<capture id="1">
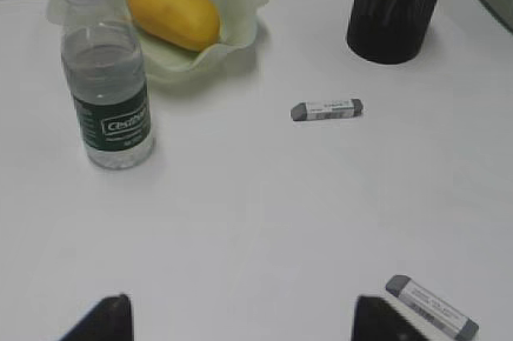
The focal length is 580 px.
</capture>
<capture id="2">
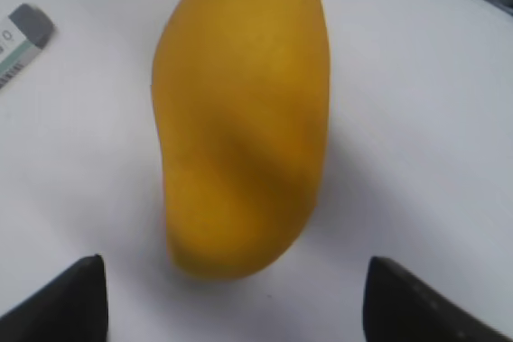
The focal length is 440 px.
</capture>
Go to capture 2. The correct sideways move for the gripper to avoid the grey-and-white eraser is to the right.
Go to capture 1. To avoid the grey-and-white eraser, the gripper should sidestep left.
